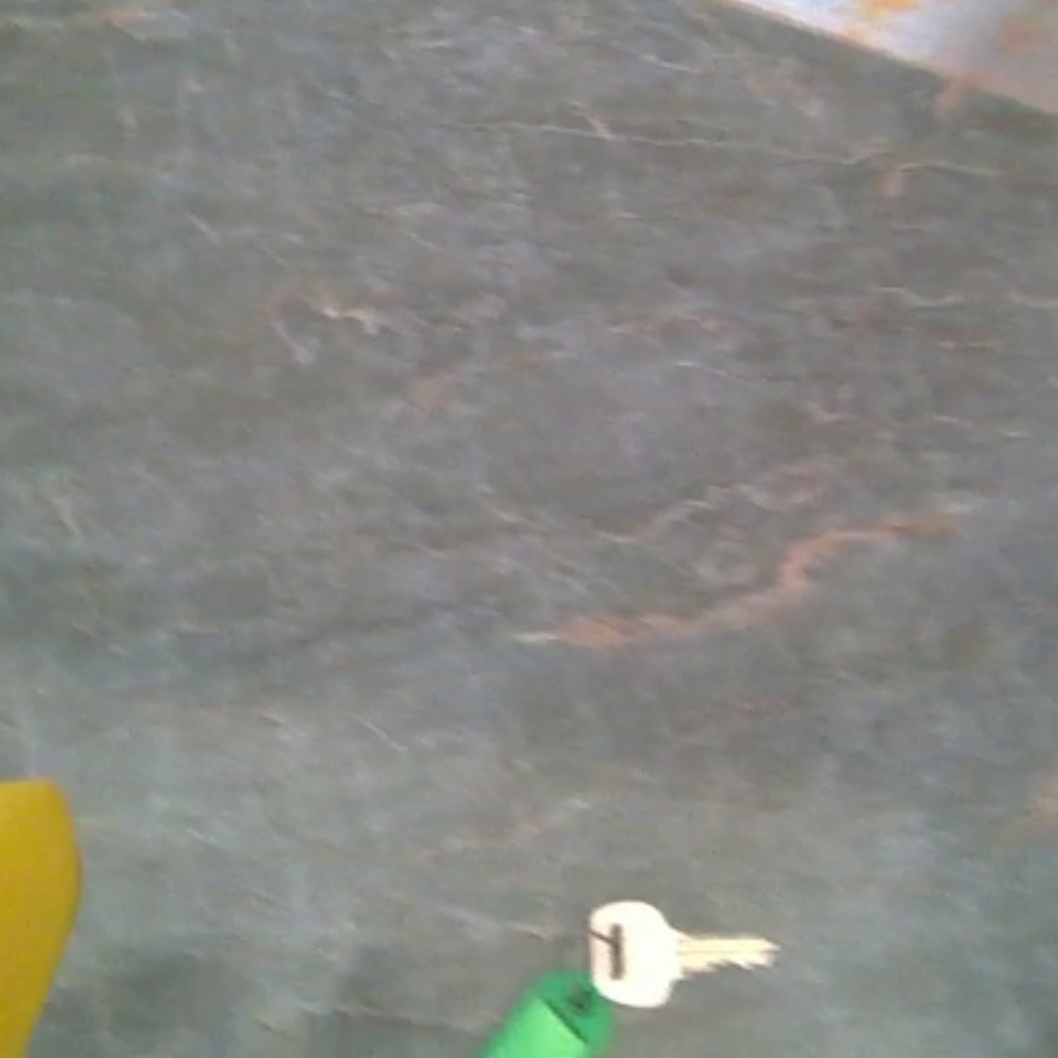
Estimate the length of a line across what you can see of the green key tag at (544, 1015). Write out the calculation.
Actual size ≈ 2.7 cm
Edges: (508, 1015), (613, 1015)
Size in the image = 613 − 508 = 105 px
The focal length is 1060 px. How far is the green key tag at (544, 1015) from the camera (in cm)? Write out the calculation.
Depth = focal length × actual size / size in the image = 1060 × 2.7 / 105 = 27.3 cm
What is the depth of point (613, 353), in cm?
37.5
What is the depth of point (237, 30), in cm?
38.9
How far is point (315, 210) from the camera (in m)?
0.36
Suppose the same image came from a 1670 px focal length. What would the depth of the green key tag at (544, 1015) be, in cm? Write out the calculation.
Depth = focal length × actual size / size in the image = 1670 × 2.7 / 105 = 42.9 cm
